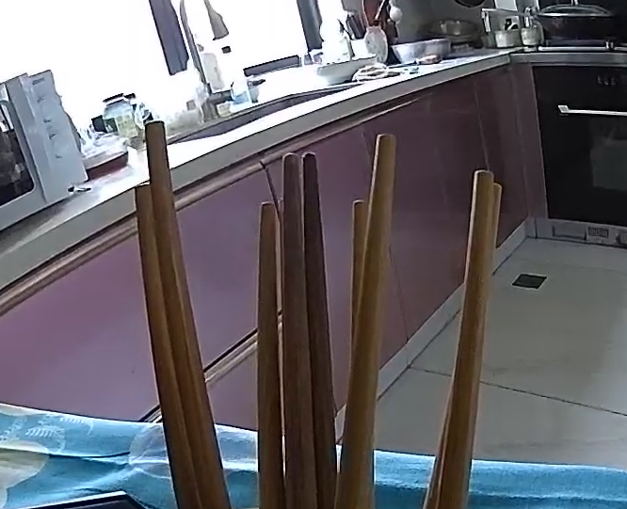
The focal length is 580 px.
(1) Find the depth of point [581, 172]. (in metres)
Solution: 2.110 metres.
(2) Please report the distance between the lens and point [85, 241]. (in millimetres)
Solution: 868 millimetres.
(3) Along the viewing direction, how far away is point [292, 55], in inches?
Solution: 90.4 inches.
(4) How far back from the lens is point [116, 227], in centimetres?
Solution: 90.4 centimetres.
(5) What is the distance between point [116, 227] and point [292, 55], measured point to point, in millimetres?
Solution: 1612 millimetres.
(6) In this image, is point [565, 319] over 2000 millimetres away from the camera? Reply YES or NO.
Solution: NO.
